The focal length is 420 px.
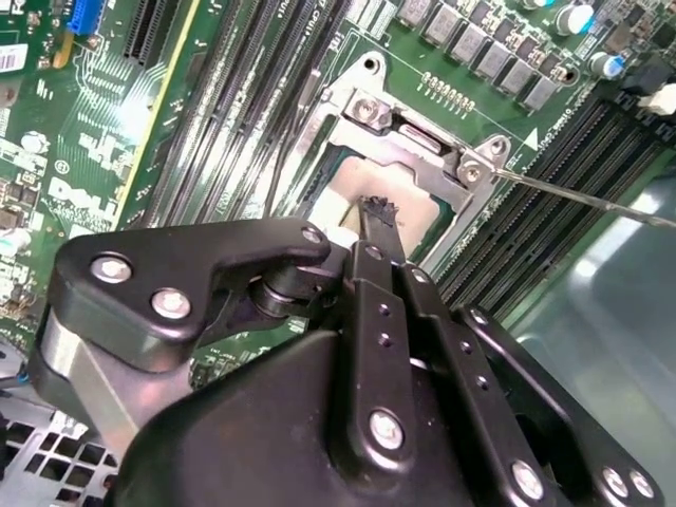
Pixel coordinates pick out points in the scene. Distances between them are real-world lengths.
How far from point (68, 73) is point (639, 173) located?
0.686 ft

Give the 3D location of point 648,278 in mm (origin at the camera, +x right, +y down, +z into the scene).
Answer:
(115, 10, 153)

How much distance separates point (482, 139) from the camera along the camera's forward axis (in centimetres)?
15.4

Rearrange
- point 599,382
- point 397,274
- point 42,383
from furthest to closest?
point 599,382 > point 397,274 > point 42,383

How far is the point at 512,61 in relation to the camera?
0.135 meters

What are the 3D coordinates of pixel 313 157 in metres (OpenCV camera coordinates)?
(-0.009, -0.034, 0.153)

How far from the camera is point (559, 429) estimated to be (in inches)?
3.61

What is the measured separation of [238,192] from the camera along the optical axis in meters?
0.159

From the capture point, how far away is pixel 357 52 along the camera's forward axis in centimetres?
13.8

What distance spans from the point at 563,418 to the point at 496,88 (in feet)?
0.353

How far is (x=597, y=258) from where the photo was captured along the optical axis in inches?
6.91

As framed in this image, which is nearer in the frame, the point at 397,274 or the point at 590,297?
the point at 397,274

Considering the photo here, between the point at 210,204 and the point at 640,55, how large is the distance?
161 mm

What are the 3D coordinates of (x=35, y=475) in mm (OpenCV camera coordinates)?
(-157, 117, 216)

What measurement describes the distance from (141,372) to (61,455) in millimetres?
221

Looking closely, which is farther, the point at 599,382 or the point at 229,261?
the point at 599,382

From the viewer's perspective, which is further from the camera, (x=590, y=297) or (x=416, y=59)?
(x=590, y=297)

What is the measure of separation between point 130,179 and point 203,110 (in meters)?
0.037

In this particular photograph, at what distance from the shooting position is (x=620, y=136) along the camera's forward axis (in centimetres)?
15.3

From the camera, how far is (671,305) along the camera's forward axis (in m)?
0.142

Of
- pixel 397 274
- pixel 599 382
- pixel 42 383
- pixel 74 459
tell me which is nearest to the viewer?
pixel 42 383

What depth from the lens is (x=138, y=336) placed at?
2.54 inches

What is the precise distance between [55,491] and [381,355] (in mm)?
232
